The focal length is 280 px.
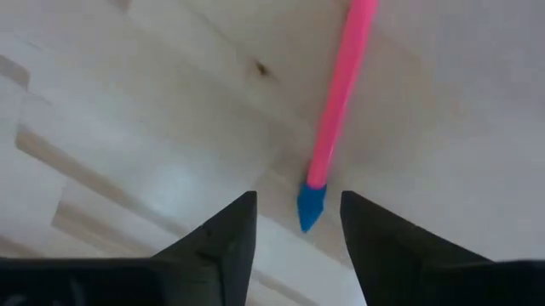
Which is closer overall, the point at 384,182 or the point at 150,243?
the point at 384,182

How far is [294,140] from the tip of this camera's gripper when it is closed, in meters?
0.024

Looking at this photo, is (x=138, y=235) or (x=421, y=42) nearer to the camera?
(x=421, y=42)

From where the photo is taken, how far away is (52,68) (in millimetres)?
108

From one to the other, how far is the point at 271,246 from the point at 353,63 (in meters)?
0.098

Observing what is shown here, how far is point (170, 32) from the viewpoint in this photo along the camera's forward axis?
0.096 m

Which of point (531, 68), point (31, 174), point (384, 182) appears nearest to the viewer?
point (531, 68)

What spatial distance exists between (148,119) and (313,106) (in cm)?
6.8

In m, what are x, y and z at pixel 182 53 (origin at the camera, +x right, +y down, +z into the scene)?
(-0.032, -0.037, 0.099)

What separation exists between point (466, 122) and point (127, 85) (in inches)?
5.09

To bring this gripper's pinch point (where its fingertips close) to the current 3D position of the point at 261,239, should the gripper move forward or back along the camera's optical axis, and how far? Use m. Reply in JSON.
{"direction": "forward", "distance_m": 0.034}

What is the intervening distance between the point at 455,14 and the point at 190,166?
11.2 centimetres

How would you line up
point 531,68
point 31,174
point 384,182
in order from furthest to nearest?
point 31,174
point 384,182
point 531,68

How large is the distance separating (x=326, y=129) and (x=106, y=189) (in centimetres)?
11.3

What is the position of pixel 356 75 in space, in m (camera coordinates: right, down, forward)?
(0.029, -0.028, 0.096)

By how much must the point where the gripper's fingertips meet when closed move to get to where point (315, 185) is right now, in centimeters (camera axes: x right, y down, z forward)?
(0.8, -0.5, 1.0)

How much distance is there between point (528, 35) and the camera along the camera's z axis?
8.4 cm

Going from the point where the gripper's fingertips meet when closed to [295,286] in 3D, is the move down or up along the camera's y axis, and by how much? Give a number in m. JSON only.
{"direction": "down", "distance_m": 0.058}

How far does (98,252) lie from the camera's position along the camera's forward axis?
16.5 cm

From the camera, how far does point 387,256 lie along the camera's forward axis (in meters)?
0.071

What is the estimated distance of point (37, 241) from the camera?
0.167m

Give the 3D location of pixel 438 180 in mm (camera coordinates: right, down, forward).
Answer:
(69, 11, 113)

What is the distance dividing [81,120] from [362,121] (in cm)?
11.8

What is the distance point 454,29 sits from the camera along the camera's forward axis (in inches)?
3.37

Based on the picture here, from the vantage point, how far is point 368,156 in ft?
0.366

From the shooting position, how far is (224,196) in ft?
0.431

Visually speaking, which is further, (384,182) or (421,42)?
(384,182)
